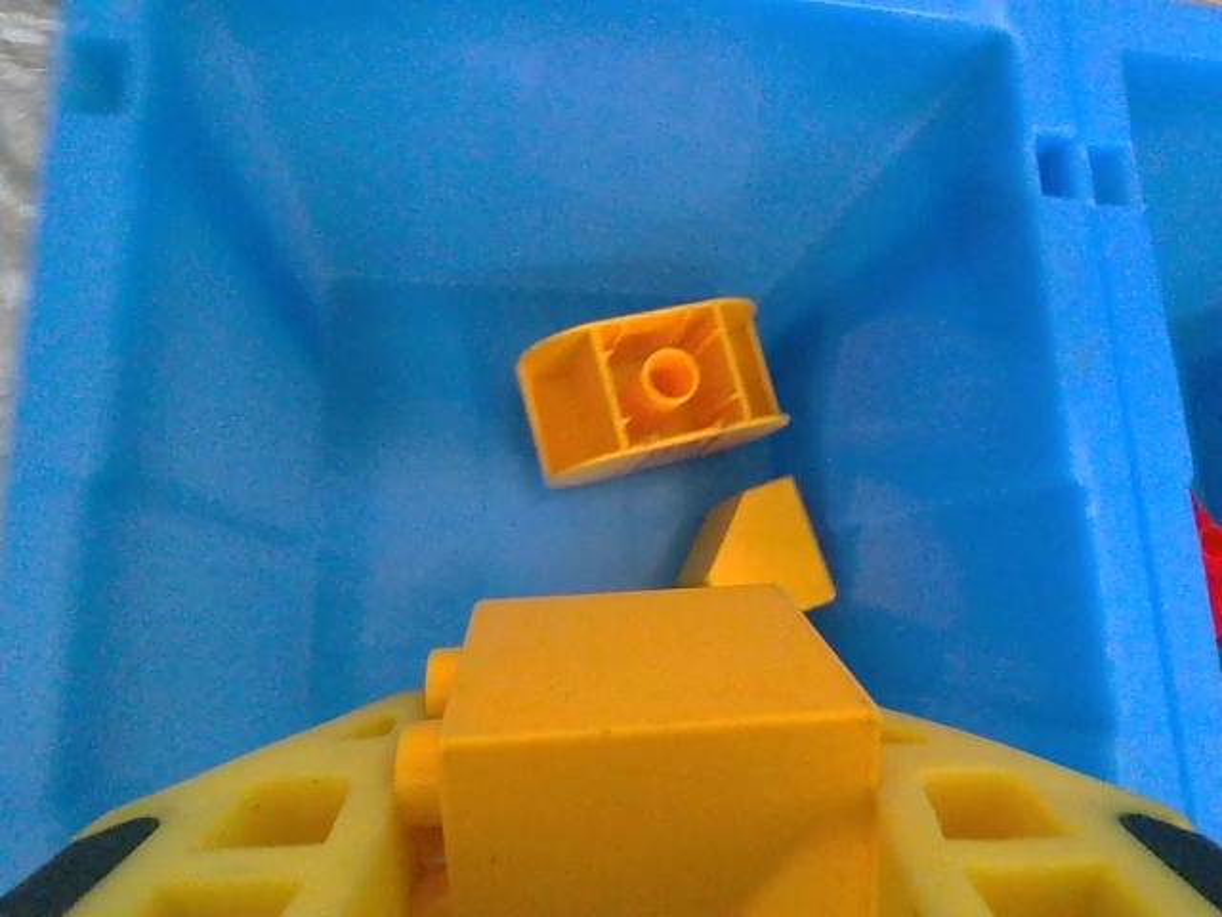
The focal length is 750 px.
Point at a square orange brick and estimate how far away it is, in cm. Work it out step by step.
Pixel: (650, 717)
Edge pixels: (440, 751), (879, 751)
Size in pixels = 879 - 440 = 439 px
Physical size ≈ 3.6 cm
Distance = focal length * physical size / size in pixels = 750 * 3.6 / 439 = 6.2 cm
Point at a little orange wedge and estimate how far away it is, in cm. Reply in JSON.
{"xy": [758, 549], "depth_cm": 18.0}
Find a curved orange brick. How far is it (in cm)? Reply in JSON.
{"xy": [650, 388], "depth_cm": 17.6}
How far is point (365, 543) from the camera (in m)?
0.192
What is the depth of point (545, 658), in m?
0.071
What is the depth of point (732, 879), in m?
0.063
